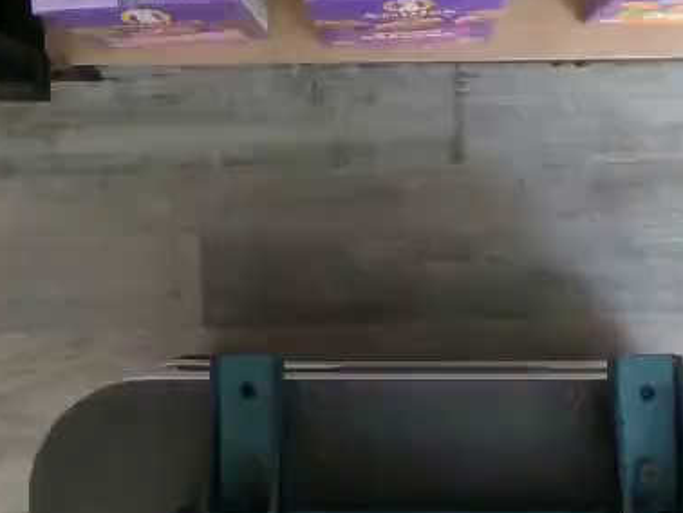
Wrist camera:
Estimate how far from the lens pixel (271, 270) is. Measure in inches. 40.6 in
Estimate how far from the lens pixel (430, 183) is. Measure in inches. 40.0 in
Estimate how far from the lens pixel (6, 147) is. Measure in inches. 41.0 in
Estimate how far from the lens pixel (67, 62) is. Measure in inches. 38.1 in
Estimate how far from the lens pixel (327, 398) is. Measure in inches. 27.1 in
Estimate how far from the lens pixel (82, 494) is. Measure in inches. 27.4 in
